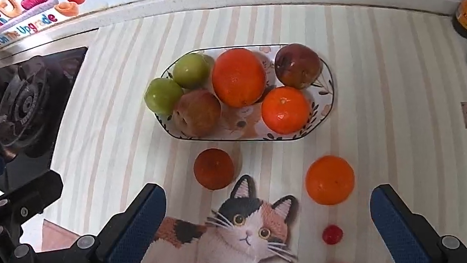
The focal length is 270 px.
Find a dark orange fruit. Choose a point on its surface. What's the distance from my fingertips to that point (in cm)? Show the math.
Where the fingertips would meet: at (269, 185), depth ≈ 12.9 cm
Dark orange fruit: at (214, 169), depth ≈ 32.0 cm
Ahead = object depth - fingertip depth = 32.0 - 12.9 = 19.1 cm
Right of the fingertips ≈ -6.7 cm
Down from the fingertips ≈ 3.3 cm
Total distance = √(ahead² + right² + down²) = √(19.1² + (-6.7)² + 3.3²) = 20.5 cm
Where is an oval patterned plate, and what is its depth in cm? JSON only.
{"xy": [326, 96], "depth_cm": 36.8}
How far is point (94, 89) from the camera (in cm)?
46.2
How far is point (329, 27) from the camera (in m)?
0.447
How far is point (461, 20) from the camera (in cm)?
38.8
